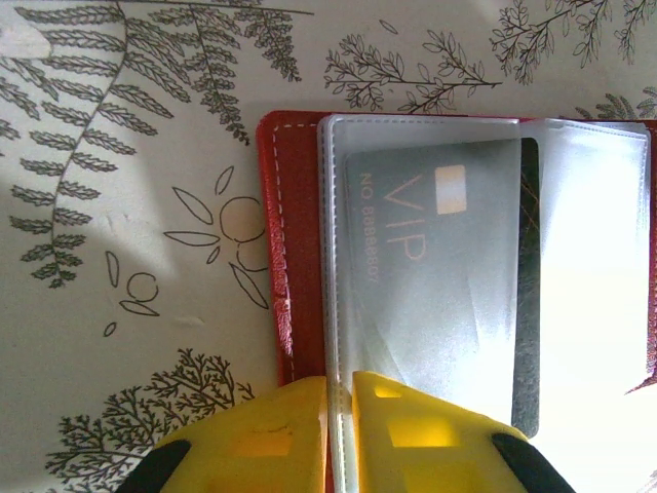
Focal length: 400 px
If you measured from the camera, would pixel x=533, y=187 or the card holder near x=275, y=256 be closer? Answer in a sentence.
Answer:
Of pixel x=533, y=187 and the card holder near x=275, y=256, the shallower in depth is the card holder near x=275, y=256.
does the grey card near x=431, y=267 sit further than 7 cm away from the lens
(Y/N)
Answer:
Y
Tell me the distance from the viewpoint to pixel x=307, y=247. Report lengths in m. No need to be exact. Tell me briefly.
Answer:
The camera is separated from pixel x=307, y=247 by 0.09 m.
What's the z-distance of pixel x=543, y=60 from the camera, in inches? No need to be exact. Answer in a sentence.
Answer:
Relative to the camera, pixel x=543, y=60 sits at a depth of 5 in.
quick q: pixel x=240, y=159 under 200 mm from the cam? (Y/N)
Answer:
Y
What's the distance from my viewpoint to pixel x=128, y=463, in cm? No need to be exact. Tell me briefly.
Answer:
Along the camera's viewing axis, pixel x=128, y=463 is 8 cm out.
